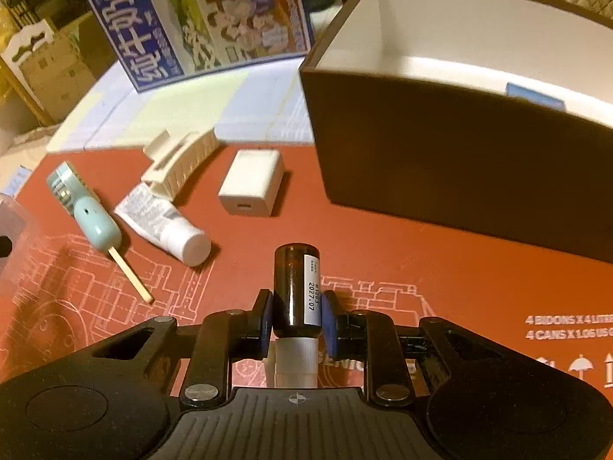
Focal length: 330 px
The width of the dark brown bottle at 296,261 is 2 centimeters.
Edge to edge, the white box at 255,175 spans 4 centimeters.
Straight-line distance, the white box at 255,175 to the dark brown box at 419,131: 14 centimeters.
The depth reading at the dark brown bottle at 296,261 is 14 centimeters.
